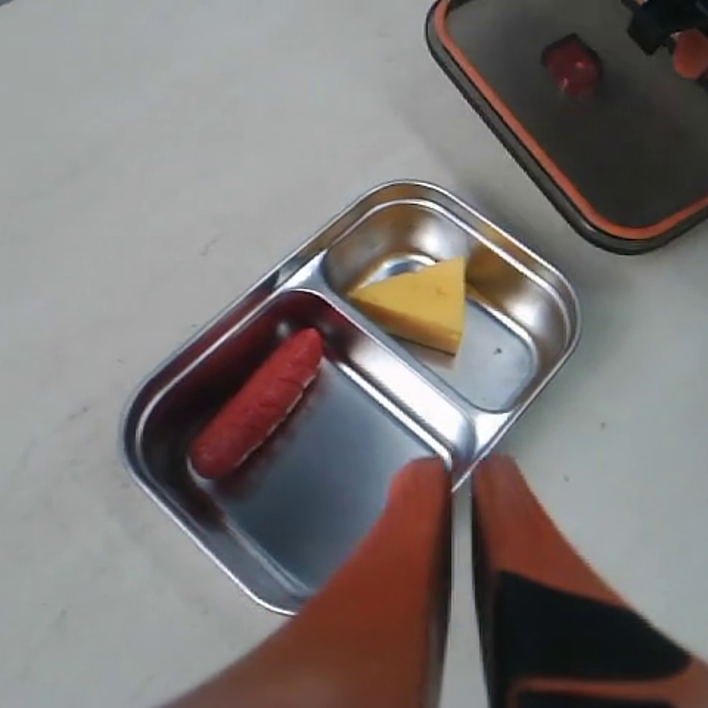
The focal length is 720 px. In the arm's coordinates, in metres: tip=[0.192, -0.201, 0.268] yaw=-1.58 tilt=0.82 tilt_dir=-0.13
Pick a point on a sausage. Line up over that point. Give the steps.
Sausage: at (260, 406)
Going straight down, the gripper lands at: (385, 623)
Gap right in the picture: about -0.072 m
Gap up in the picture: about 0.103 m
Picture right, in the arm's axes = (cos(yaw), sin(yaw)) = (cos(-1.58), sin(-1.58)) = (-0.009, -1.000)
Picture up, in the arm's axes = (-sin(yaw), cos(yaw)) = (1.000, -0.009)
Move = gap right * picture right + gap up * picture up = -0.072 * (-0.009, -1.000) + 0.103 * (1.000, -0.009) = (0.104, 0.071) m
Target = tip + move = (0.192, -0.201) + (0.104, 0.071) = (0.296, -0.130) m
Length of the move = sqrt(0.104^2 + 0.071^2) = 0.126 m
Lined up before moving (within 0.02 m)? 0.126 >= 0.02, so no
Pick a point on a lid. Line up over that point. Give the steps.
Lid: at (637, 148)
Going straight down, the gripper lands at: (385, 623)
Gap right in the picture: about 0.162 m
Gap up in the picture: about 0.310 m
Picture right, in the arm's axes = (cos(yaw), sin(yaw)) = (cos(-1.58), sin(-1.58)) = (-0.009, -1.000)
Picture up, in the arm's axes = (-sin(yaw), cos(yaw)) = (1.000, -0.009)
Move = gap right * picture right + gap up * picture up = 0.162 * (-0.009, -1.000) + 0.310 * (1.000, -0.009) = (0.309, -0.165) m
Target = tip + move = (0.192, -0.201) + (0.309, -0.165) = (0.501, -0.366) m
Length of the move = sqrt(0.309^2 + (-0.165)^2) = 0.350 m
Lined up before moving (within 0.02 m)? 0.350 >= 0.02, so no
